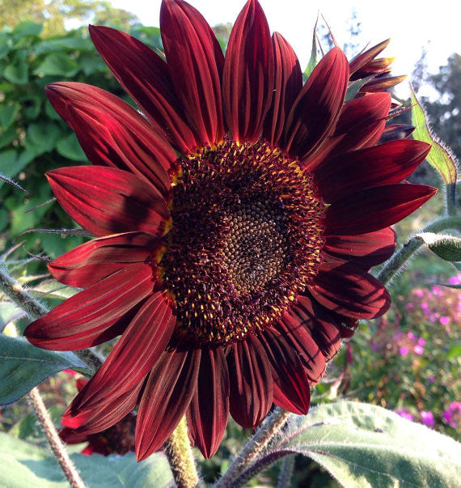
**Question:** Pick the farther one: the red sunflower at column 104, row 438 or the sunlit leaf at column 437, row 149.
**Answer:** red sunflower

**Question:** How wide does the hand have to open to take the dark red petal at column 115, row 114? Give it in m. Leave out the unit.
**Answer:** 0.025

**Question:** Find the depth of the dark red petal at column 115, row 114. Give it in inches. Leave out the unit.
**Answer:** 10.9

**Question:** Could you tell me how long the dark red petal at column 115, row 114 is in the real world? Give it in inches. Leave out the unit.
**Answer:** 2.2

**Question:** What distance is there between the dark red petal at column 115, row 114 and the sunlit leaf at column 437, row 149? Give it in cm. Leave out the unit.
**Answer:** 15.1

